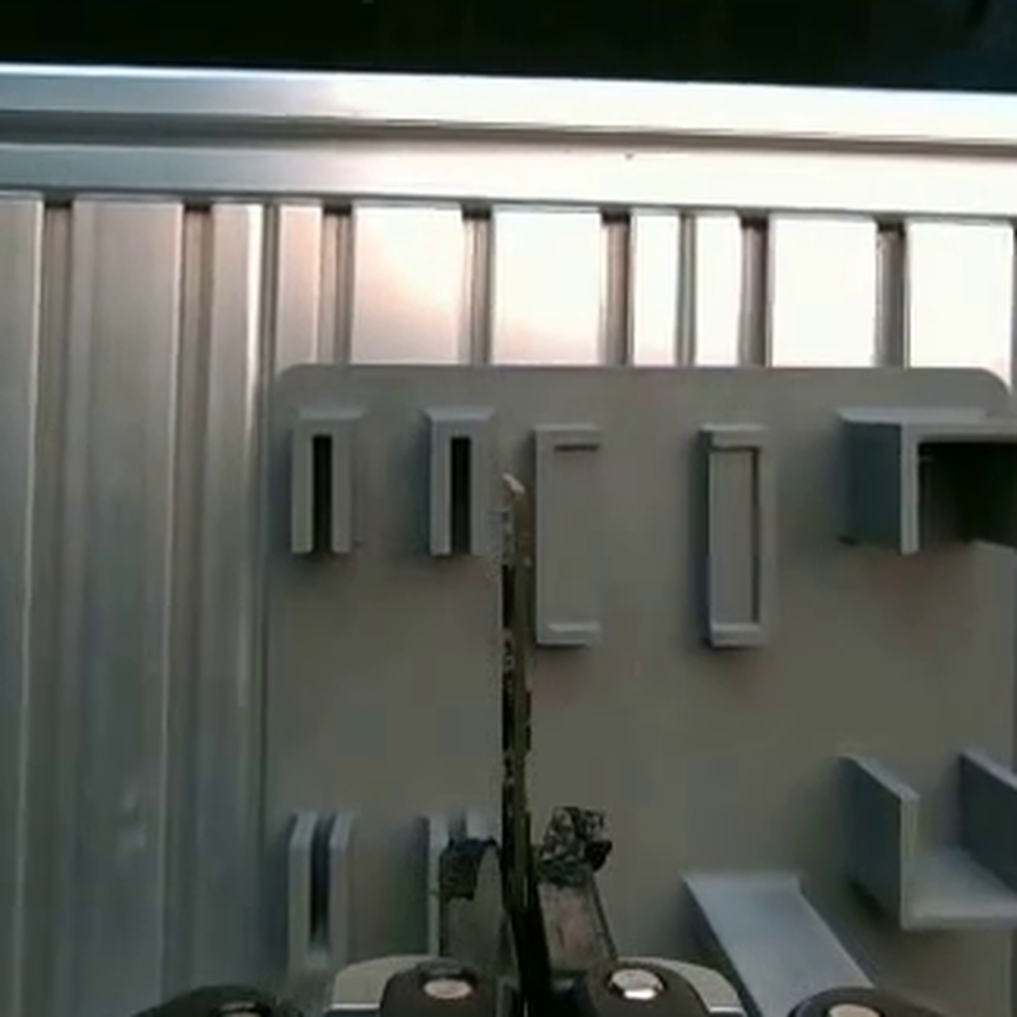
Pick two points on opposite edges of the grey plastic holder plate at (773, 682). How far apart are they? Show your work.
True span ~ 20.9 cm
Opposite edges: (271, 692), (1014, 698)
Apparent span = sqrt((1014 - 271)**2 + (698 - 692)**2) = 743 px
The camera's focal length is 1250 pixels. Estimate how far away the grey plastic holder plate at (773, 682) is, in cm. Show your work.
Depth = focal length * true span / apparent span = 1250 * 20.9 / 743 = 35.2 cm
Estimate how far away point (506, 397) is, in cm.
34.6
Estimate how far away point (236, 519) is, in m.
0.351
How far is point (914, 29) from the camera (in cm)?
117.2
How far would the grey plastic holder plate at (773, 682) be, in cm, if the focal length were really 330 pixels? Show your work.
Depth = focal length * true span / apparent span = 330 * 20.9 / 743 = 9.3 cm
